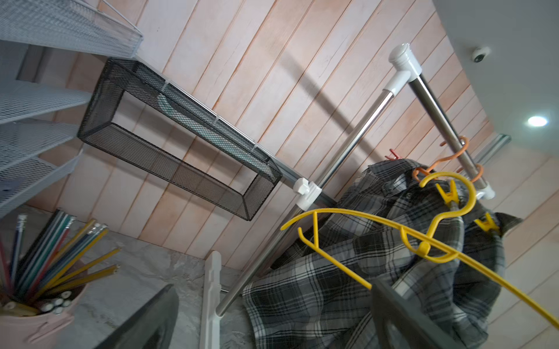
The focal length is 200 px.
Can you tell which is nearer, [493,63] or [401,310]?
[401,310]

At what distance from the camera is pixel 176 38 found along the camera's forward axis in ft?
1.255

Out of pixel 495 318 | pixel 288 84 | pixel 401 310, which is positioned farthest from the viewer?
pixel 495 318

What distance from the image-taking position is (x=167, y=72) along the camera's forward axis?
40.4 centimetres

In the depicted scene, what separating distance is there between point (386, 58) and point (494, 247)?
0.469 meters

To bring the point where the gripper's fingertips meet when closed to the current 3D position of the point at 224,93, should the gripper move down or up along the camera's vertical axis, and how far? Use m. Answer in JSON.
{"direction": "up", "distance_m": 0.239}

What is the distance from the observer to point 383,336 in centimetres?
7.9

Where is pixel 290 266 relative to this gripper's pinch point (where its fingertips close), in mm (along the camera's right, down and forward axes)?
(39, 153, 392)

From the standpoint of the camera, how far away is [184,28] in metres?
0.380

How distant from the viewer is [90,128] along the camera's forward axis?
0.320 m

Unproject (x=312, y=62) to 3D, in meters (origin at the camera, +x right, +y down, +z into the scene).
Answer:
(0.095, -0.272, 0.485)

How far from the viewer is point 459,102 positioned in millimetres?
662

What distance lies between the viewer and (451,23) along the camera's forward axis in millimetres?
516

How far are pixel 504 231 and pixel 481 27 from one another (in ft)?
1.516

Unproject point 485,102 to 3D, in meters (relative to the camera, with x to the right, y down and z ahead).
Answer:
(0.705, -0.239, 0.653)

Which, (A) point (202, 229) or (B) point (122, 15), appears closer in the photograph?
(B) point (122, 15)

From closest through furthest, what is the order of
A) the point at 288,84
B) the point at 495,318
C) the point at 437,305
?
the point at 437,305 < the point at 288,84 < the point at 495,318

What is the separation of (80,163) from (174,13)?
0.359 metres

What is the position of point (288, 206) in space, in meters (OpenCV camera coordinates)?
(0.047, 0.085, 0.655)

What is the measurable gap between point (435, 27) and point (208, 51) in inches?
23.84

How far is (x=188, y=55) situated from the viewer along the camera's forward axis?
1.326 feet

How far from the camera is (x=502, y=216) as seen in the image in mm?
344

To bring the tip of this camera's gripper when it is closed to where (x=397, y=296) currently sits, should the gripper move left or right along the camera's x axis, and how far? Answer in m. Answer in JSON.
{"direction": "right", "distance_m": 0.047}

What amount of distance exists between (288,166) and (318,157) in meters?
0.126

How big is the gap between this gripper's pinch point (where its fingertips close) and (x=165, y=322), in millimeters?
48

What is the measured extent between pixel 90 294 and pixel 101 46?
0.409m
